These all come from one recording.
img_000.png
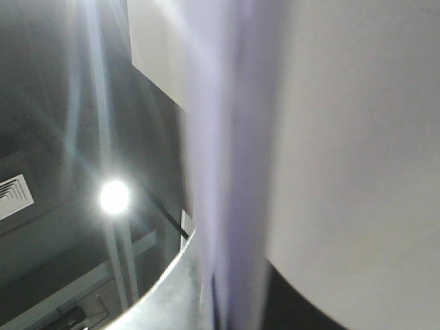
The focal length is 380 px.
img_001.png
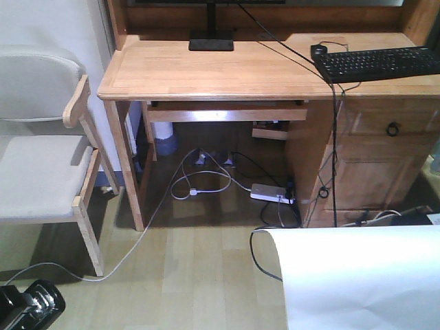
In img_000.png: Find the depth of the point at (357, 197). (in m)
0.471
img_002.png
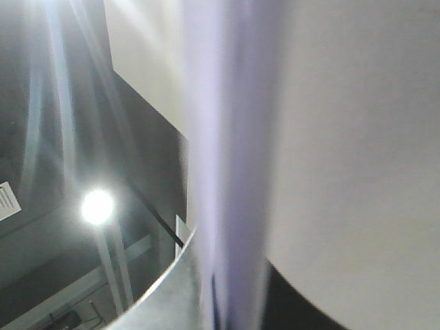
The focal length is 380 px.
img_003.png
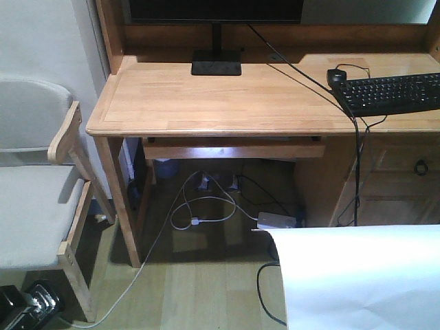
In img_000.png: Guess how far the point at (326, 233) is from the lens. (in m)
0.545
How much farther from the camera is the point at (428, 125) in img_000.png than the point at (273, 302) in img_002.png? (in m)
0.262
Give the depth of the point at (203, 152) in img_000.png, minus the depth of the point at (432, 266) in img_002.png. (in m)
-0.063
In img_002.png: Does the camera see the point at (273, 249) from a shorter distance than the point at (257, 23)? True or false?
False
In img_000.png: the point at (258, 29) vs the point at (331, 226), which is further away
point at (331, 226)
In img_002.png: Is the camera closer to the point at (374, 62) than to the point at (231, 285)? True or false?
False
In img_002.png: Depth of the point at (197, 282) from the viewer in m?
0.081
